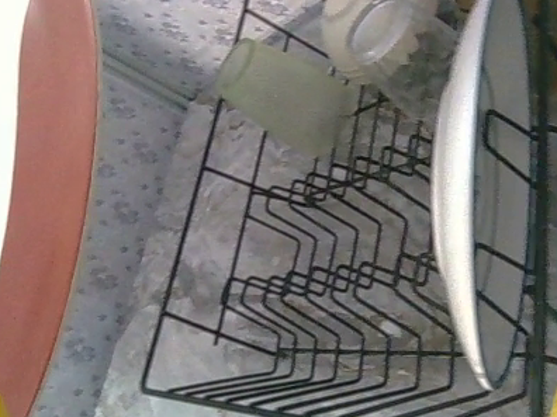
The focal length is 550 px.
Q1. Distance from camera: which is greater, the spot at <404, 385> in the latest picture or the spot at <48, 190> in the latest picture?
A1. spot at <404, 385> in the latest picture

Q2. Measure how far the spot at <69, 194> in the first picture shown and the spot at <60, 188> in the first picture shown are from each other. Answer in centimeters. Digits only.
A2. 0.5

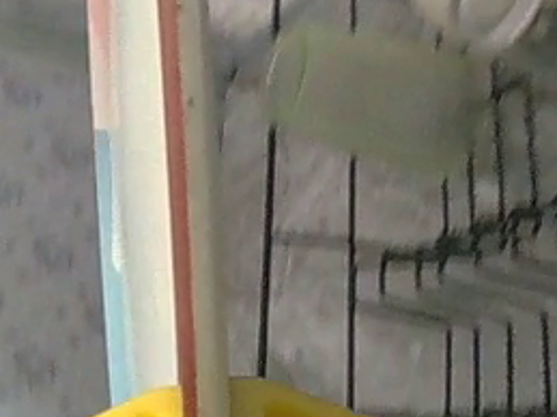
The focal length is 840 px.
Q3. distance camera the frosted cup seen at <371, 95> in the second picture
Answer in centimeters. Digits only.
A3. 47.4

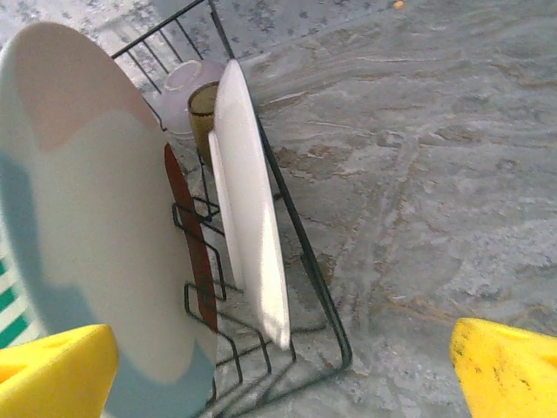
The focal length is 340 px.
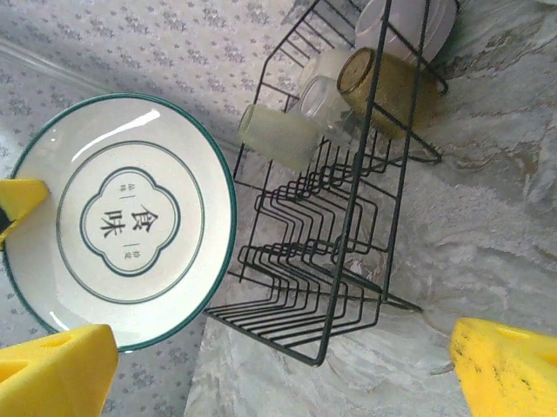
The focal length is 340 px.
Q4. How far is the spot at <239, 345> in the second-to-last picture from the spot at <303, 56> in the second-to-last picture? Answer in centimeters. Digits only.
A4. 38.1

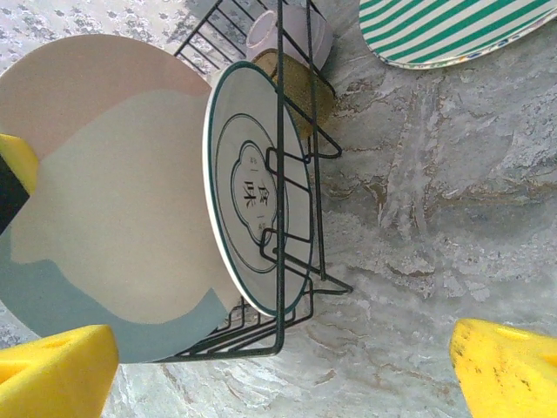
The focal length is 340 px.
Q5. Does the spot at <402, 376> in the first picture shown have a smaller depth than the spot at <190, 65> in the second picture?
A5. Nope

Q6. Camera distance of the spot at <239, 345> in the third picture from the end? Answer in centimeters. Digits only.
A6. 30.2

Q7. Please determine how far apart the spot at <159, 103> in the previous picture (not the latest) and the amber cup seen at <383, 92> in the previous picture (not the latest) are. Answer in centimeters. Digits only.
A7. 19.8

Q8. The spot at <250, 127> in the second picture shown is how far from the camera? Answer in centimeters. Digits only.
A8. 88.6

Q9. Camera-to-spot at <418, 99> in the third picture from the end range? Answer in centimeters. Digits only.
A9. 35.4

